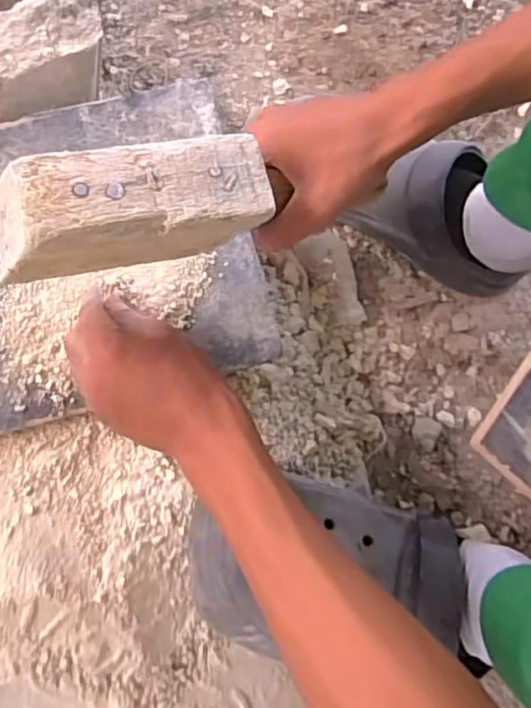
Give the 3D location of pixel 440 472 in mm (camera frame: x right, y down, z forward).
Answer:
(144, 88, 591)

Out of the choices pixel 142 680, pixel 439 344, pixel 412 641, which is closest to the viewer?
pixel 412 641

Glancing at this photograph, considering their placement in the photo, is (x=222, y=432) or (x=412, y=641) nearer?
(x=412, y=641)

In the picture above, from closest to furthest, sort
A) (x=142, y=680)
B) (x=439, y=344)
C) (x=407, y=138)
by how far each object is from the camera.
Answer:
(x=407, y=138), (x=142, y=680), (x=439, y=344)

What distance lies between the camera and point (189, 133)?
472mm

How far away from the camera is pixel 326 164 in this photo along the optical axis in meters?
0.34

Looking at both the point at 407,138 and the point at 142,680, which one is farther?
the point at 142,680

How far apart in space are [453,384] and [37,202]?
45.7 centimetres

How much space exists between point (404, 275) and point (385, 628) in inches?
13.75

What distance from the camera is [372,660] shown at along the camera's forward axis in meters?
0.30

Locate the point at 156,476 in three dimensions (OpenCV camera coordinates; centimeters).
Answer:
(-8.6, 8.3, 47.3)

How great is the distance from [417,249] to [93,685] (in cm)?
41.0

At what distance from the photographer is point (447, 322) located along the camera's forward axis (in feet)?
1.94

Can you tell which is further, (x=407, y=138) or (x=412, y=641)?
(x=407, y=138)

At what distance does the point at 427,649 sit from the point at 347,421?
0.806ft

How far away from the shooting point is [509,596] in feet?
1.26

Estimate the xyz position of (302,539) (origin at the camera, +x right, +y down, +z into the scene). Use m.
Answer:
(0.014, 0.083, 0.329)

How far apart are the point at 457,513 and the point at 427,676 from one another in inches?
12.18

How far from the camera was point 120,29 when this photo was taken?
0.54 metres

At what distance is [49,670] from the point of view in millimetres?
432

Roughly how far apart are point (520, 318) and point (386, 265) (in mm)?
133

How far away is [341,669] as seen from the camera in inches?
11.71

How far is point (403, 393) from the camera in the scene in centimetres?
59.3
